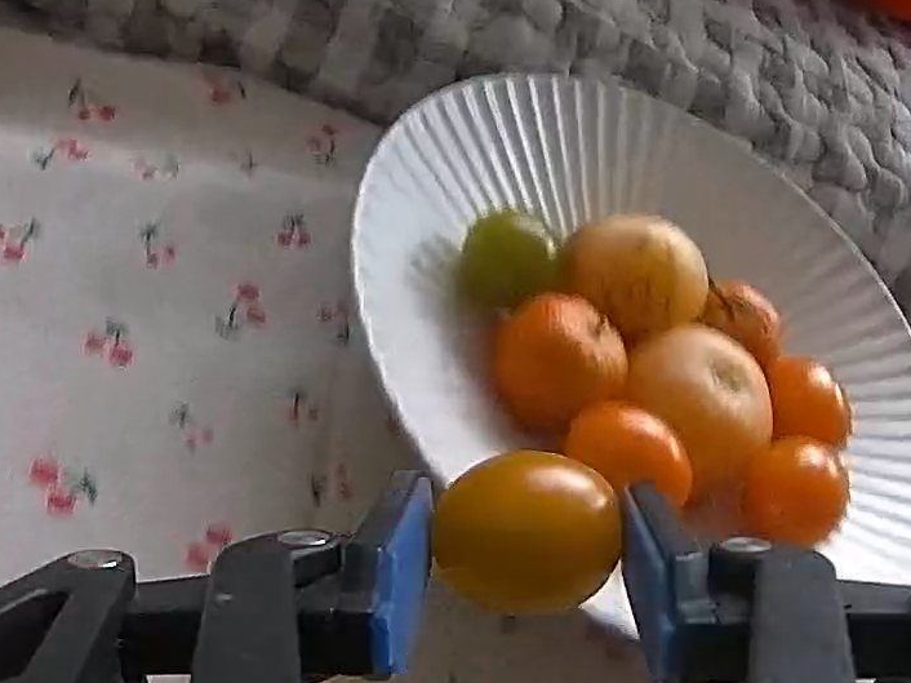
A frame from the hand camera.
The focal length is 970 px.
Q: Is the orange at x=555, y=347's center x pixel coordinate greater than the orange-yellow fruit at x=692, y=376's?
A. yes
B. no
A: B.
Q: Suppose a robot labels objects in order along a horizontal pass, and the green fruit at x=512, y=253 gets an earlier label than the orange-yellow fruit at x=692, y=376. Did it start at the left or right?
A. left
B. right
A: A.
